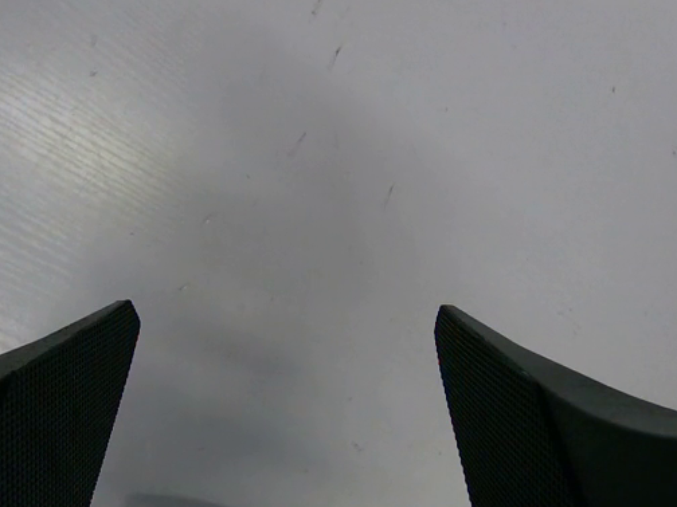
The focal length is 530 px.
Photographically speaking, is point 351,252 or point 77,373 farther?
point 351,252

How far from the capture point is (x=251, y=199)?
0.926 feet

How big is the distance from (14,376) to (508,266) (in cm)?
32.0

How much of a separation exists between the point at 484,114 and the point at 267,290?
0.182 m

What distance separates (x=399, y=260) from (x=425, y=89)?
10.7 cm

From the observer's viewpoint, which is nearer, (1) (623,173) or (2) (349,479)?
(2) (349,479)

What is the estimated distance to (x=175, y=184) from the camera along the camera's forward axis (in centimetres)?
26.5

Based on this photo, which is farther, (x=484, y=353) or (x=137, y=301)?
(x=137, y=301)

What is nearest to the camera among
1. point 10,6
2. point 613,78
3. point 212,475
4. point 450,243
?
point 10,6

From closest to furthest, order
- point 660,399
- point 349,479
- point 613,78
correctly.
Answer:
point 349,479, point 613,78, point 660,399

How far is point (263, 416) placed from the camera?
0.952 feet

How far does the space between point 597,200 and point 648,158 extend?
6.2cm

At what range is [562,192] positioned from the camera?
1.233 ft

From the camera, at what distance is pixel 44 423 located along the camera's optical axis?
0.096 meters

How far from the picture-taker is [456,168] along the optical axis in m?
0.338

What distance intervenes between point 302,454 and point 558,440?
0.801 ft

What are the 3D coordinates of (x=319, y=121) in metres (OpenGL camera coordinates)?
(-0.011, 0.075, -0.297)

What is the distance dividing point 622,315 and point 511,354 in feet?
1.146

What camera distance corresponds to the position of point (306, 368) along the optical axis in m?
0.300

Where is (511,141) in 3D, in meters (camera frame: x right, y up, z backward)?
(0.114, 0.074, -0.355)

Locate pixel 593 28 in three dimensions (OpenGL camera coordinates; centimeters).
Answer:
(18.1, 16.0, -38.3)

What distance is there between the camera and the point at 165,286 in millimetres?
265

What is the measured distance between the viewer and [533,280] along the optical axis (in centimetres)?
36.8
